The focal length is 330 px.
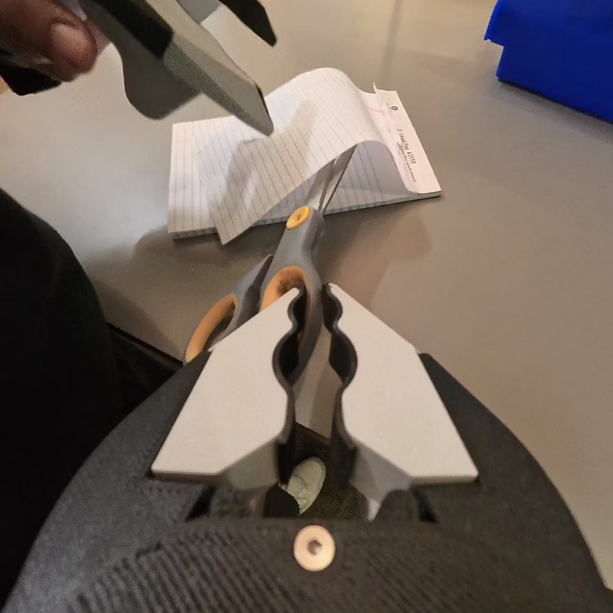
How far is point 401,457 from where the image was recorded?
6.5 centimetres

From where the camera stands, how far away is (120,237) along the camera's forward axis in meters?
0.25

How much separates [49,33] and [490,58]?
0.36 metres

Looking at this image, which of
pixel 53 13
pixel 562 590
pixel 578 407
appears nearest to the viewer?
pixel 562 590

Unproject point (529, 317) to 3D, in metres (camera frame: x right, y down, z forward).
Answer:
(0.136, 0.007, 0.198)

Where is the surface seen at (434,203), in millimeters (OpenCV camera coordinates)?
(96, -76, 247)

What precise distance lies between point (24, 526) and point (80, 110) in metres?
0.36

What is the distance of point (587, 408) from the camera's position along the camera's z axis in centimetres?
17.1

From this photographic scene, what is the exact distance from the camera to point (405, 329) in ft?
0.66

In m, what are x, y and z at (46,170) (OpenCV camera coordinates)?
(-0.222, -0.116, 0.298)

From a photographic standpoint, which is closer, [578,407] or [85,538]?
[85,538]

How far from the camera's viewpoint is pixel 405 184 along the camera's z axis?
0.806 ft

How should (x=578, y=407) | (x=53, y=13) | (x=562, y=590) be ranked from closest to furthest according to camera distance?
1. (x=562, y=590)
2. (x=53, y=13)
3. (x=578, y=407)

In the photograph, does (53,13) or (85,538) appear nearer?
(85,538)

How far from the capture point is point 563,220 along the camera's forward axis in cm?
23.0

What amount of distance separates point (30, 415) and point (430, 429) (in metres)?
0.19

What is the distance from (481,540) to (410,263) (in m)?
0.19

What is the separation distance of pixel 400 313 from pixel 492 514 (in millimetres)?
156

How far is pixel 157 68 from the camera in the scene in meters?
0.17

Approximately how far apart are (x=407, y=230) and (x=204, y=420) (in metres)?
0.20

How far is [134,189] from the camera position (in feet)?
0.91

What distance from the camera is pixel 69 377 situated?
0.608ft
